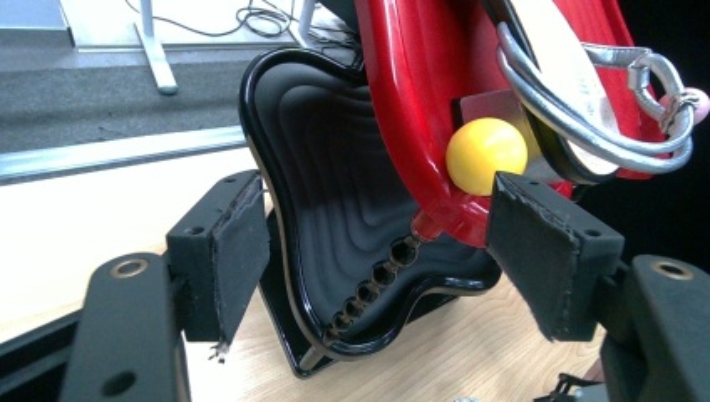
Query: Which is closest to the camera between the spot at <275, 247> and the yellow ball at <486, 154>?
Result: Going with the yellow ball at <486, 154>.
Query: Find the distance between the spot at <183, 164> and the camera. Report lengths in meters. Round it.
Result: Roughly 0.50 m from the viewpoint.
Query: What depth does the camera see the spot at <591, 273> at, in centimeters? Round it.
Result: Somewhere near 7 cm.
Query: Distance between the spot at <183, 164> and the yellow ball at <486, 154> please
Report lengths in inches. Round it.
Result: They're about 18 in apart.
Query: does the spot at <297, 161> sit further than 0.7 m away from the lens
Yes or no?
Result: no
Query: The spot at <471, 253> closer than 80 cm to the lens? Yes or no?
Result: yes
